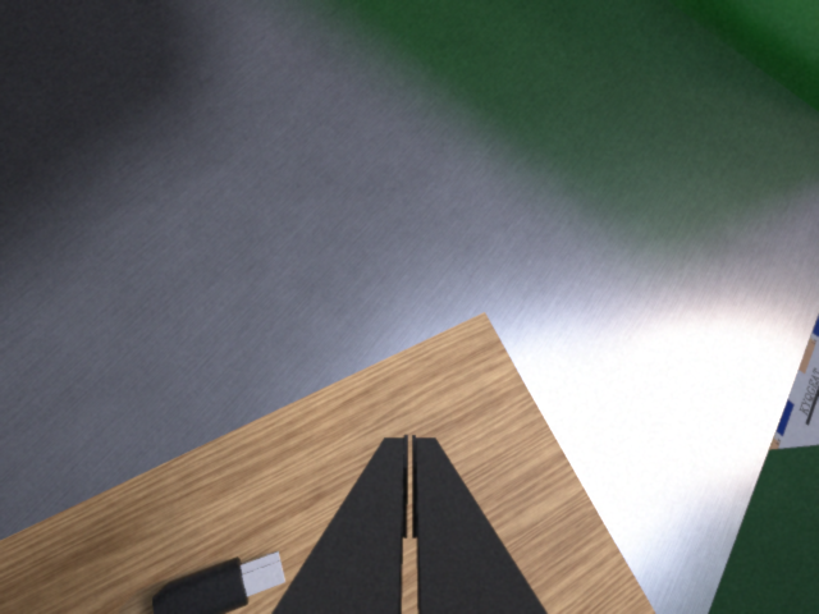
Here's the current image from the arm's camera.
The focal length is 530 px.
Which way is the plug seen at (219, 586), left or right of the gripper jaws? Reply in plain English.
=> Horizontally, the plug seen at (219, 586) is offset from the gripper to the left.
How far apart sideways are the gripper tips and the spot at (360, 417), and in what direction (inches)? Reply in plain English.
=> Seen from the wrist camera, the spot at (360, 417) is offset from the fingertips by 0.9 in to the left.
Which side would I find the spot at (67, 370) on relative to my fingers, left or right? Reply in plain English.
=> Measured against the claw, the spot at (67, 370) lies left.
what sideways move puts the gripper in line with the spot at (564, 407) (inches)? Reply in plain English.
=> Relative to the jaws, the side-to-side position of the spot at (564, 407) is 3.1 in to the right.
